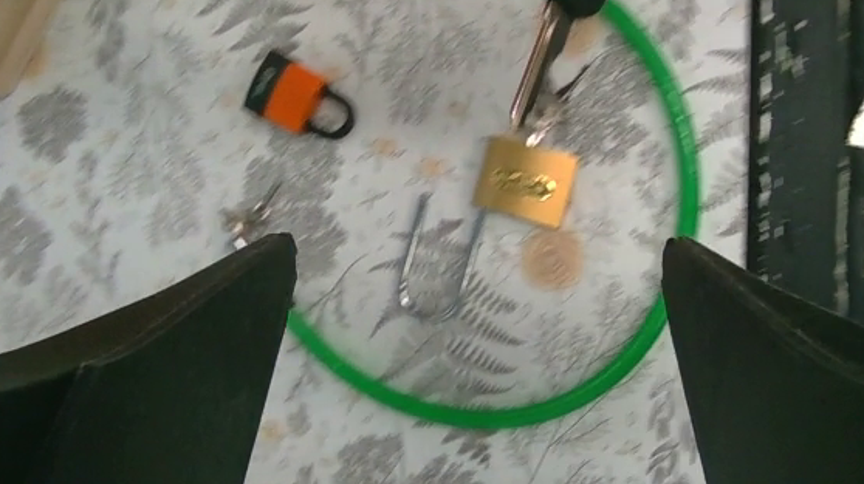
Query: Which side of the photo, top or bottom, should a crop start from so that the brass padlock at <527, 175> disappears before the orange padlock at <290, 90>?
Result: bottom
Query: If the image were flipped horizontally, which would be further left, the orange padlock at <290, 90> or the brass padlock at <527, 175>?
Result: the brass padlock
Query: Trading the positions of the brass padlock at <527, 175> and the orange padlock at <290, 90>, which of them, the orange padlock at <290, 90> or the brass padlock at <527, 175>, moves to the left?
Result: the brass padlock
